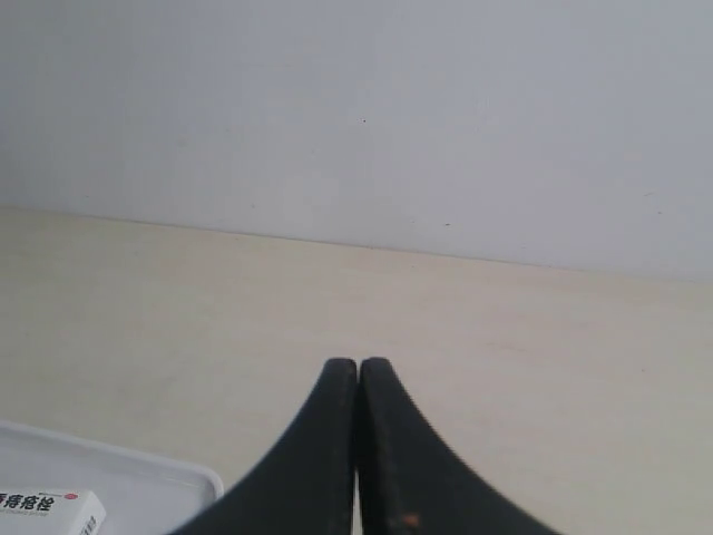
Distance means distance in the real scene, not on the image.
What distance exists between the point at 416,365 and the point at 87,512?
307 millimetres

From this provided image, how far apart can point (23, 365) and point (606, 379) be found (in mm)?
603

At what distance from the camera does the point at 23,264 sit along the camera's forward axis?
783 millimetres

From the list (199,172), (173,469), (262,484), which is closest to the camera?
(262,484)

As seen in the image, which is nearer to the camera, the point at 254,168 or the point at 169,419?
the point at 169,419

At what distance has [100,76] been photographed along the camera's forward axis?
742 mm

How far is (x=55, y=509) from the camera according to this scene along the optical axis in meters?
0.416

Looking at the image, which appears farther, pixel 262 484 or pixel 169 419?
pixel 169 419

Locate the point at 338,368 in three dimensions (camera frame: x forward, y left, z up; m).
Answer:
(0.111, 0.003, -0.025)

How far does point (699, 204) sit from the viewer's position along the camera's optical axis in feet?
1.896

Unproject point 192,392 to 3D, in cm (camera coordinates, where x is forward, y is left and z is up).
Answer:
(54.7, 16.2, -14.5)

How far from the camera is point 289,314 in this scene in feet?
2.092

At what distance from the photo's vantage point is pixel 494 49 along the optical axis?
557 millimetres

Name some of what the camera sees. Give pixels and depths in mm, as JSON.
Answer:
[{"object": "box", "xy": [49, 511], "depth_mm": 415}]

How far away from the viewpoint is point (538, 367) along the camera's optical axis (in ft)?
1.759

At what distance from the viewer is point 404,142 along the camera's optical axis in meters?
0.647

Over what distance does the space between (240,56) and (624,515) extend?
1.948 feet

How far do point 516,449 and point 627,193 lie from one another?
1.012ft
